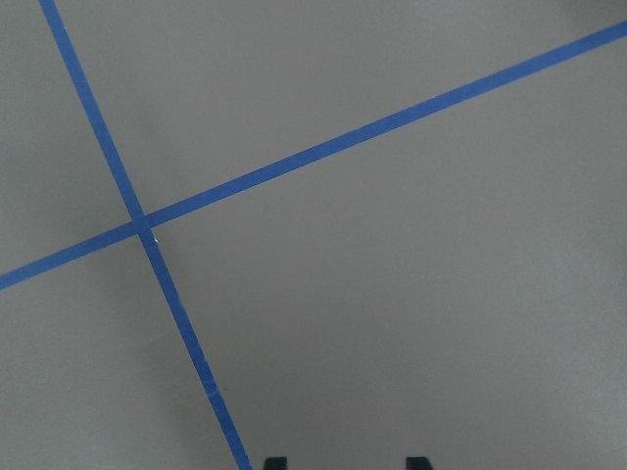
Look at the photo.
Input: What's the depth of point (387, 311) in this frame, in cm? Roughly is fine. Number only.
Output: 34
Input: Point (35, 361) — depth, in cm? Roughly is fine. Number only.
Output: 35
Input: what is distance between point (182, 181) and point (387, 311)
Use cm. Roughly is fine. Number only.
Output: 18
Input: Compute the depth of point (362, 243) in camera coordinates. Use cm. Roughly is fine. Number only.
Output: 33
